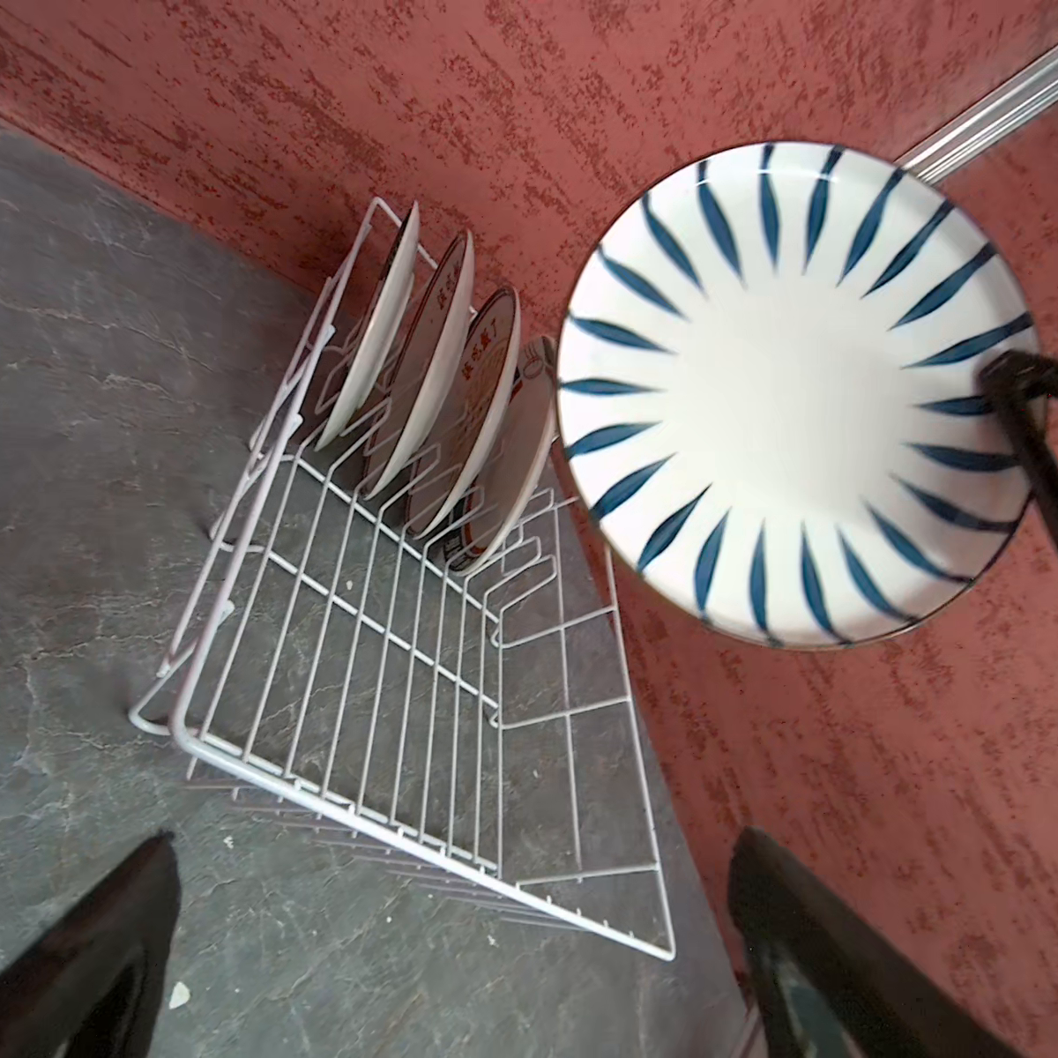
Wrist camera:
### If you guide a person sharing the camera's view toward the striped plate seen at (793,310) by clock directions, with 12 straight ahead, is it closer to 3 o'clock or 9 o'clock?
3 o'clock

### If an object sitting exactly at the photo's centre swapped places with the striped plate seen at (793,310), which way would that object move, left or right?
right

